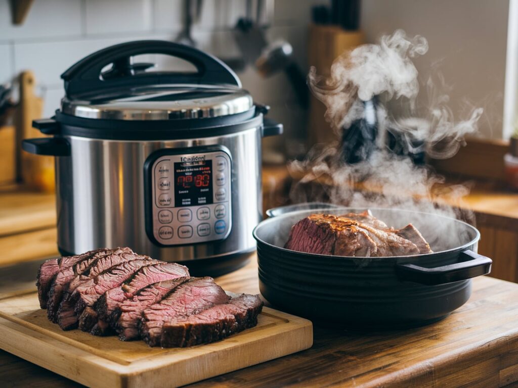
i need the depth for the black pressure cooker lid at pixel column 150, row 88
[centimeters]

142.8 cm

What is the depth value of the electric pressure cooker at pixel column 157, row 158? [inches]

52.3 in

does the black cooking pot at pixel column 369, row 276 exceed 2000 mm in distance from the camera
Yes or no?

No

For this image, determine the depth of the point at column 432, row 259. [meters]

1.170 m

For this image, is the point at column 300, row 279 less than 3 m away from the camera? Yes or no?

Yes

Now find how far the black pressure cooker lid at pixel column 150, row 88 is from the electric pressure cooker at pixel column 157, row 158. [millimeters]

136 mm

